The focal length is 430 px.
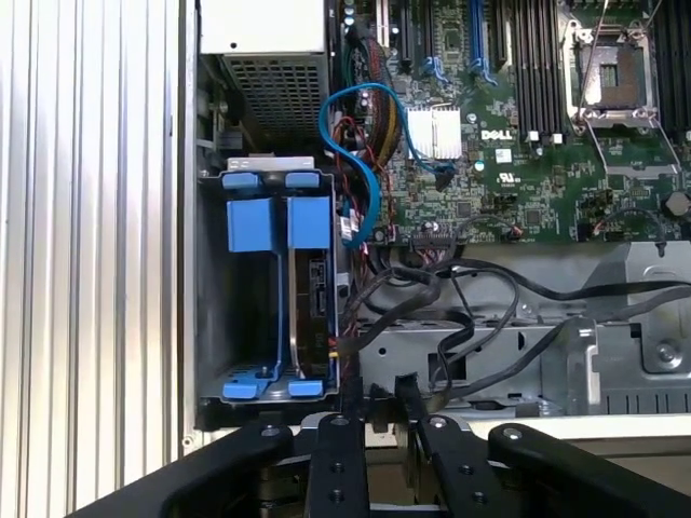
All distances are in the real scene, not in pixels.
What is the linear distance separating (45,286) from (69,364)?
68 millimetres

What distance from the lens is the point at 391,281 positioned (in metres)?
0.359

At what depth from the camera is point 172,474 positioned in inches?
3.27

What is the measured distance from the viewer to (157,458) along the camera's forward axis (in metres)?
0.347

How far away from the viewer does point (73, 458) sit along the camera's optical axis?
1.126ft

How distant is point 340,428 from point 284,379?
0.470 ft

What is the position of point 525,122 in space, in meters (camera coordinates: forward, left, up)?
(0.360, -0.153, 0.121)

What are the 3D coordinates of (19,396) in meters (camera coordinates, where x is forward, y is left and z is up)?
(0.345, 0.265, -0.108)

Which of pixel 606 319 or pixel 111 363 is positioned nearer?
pixel 606 319

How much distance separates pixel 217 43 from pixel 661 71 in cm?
37.6

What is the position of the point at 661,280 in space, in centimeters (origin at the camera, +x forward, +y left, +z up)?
(27.4, -20.5, -1.0)

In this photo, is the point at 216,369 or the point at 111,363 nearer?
the point at 216,369

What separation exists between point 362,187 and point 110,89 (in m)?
0.247

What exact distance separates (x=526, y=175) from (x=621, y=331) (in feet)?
0.493

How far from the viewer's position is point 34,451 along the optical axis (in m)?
0.342

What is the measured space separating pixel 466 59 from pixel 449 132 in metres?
0.068

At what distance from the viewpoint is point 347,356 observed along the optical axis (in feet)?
0.717

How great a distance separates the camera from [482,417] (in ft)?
0.767

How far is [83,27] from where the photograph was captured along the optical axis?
1.218 feet

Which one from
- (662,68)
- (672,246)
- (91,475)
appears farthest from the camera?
(662,68)

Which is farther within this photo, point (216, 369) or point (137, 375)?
point (137, 375)

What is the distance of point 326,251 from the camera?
222 mm

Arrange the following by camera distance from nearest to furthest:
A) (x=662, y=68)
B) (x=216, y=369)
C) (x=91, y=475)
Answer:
(x=216, y=369), (x=91, y=475), (x=662, y=68)
